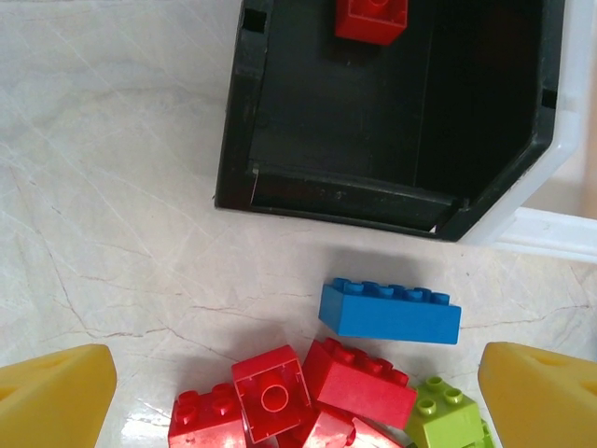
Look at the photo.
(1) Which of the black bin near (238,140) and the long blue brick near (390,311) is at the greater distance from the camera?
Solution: The long blue brick is more distant.
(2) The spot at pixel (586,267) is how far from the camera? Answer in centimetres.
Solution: The spot at pixel (586,267) sits about 23.8 cm away.
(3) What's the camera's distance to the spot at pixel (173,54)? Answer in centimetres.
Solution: Somewhere near 18.1 cm.
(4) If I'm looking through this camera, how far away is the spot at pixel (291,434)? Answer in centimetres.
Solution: 17.7 cm.
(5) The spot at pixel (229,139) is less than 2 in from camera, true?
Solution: No.
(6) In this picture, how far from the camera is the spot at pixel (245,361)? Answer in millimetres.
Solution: Approximately 184 mm.
